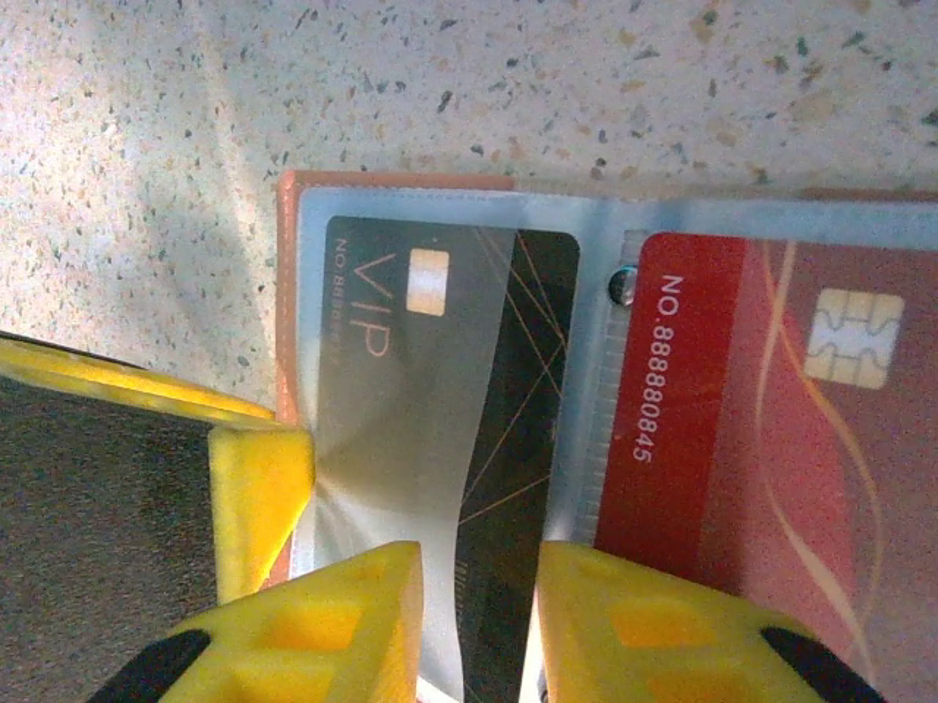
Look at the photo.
Query: Which of the red credit card at <773, 475> and the black VIP card at <444, 330> is at the greater distance from the camera?
Result: the black VIP card
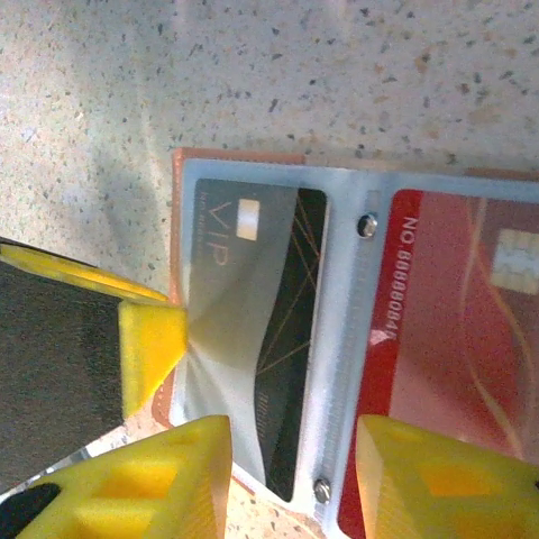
Query: Which of the grey-black VIP credit card at <256, 233> and the red credit card at <505, 343> is at the greater distance from the camera?
Result: the grey-black VIP credit card
